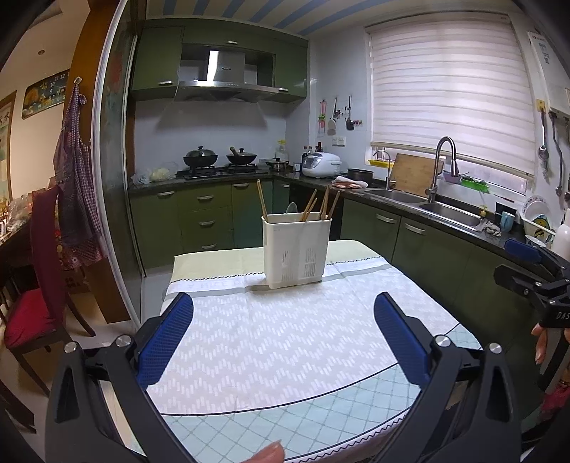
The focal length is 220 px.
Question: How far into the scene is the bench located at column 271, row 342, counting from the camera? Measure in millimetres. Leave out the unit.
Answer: 342

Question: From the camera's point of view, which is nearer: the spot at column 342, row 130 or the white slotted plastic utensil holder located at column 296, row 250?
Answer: white slotted plastic utensil holder located at column 296, row 250

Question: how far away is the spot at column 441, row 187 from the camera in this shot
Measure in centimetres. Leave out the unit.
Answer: 118

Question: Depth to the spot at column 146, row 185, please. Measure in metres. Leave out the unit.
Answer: 1.51

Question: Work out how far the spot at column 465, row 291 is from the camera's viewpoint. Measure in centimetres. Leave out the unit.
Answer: 68

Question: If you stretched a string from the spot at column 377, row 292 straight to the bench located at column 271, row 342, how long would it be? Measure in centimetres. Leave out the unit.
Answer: 28

